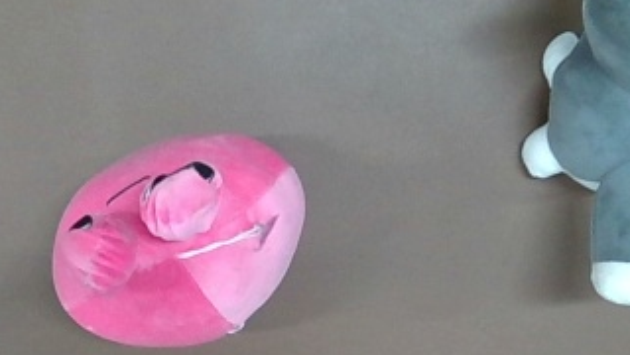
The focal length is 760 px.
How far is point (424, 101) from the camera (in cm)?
60.5
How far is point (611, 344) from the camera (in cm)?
64.3
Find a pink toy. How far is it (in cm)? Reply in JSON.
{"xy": [176, 243], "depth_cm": 47.2}
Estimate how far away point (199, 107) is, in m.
0.609
